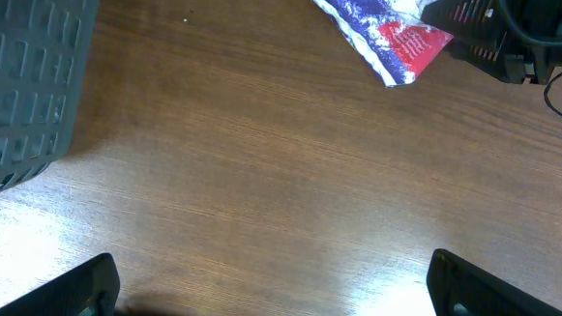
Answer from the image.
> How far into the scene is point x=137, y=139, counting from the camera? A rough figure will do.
35 centimetres
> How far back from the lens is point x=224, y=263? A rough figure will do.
37 centimetres
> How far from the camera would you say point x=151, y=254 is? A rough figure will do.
36 centimetres
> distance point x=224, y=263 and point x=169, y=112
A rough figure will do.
19 centimetres
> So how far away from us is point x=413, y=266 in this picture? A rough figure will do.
38 centimetres
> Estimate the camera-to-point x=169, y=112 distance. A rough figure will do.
35 centimetres
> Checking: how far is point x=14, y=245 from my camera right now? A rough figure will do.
36 centimetres
